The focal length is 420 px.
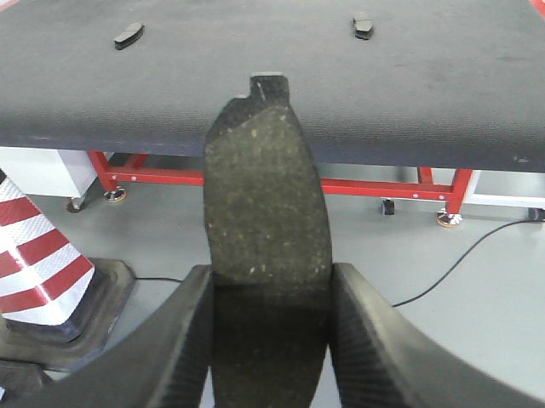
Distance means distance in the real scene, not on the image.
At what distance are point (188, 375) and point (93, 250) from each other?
5.327ft

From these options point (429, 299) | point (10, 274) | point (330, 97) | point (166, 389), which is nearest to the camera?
point (166, 389)

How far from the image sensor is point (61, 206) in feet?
5.78

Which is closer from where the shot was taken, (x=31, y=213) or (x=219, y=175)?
(x=219, y=175)

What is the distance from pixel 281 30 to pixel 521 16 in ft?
1.53

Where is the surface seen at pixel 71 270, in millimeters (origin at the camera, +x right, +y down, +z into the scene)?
(-583, 233, 1228)

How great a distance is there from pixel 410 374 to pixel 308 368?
0.196ft

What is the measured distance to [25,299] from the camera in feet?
3.73

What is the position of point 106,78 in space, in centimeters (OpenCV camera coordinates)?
(-29.9, -20.2, 76.5)

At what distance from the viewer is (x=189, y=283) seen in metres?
0.11

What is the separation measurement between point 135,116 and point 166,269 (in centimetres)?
88.8

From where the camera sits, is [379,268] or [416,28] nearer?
[416,28]

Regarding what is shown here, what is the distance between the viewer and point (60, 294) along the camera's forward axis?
1186 mm

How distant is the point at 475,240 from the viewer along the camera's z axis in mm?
1463

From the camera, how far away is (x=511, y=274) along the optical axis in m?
1.35

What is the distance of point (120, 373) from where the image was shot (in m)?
0.07

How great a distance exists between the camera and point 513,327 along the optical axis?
1.21 metres

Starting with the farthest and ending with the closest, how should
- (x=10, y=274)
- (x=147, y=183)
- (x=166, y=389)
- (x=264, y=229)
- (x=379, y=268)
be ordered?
(x=147, y=183) → (x=379, y=268) → (x=10, y=274) → (x=264, y=229) → (x=166, y=389)

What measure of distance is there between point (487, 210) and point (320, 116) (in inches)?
47.04

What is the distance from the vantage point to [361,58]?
745mm

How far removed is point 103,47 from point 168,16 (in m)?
0.18

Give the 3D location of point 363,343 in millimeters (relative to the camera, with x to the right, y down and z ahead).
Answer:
(19, 32, 88)

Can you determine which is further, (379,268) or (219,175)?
(379,268)
